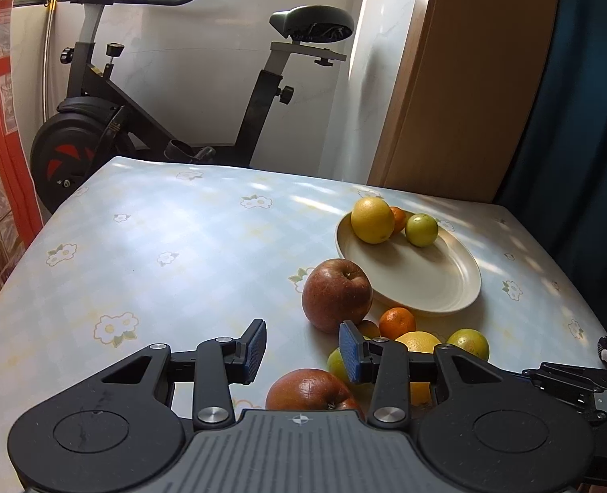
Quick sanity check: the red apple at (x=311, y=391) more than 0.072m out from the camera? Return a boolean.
True
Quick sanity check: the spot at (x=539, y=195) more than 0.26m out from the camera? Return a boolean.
True
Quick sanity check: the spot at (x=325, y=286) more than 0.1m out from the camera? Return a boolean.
True
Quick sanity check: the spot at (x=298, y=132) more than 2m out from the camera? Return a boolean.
False
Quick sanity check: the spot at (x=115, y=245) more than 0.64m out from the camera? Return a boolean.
False
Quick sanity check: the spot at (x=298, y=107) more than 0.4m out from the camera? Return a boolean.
True
